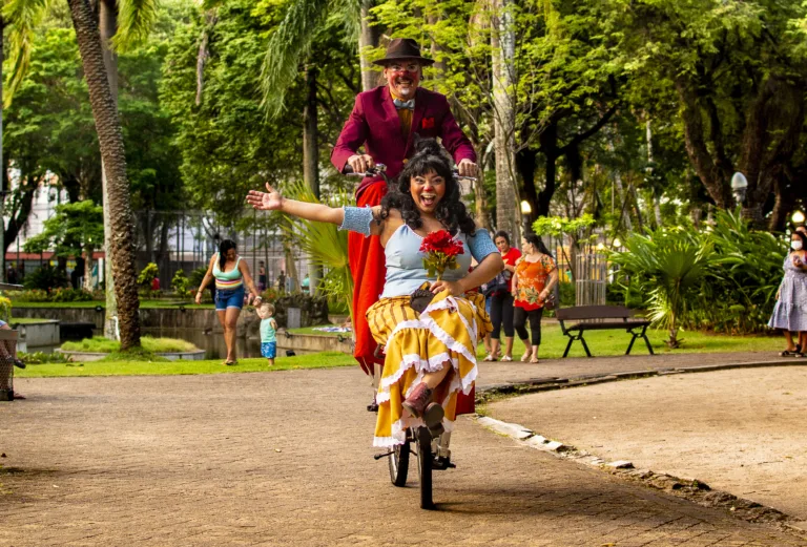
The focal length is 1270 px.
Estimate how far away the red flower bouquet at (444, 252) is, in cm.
630.9
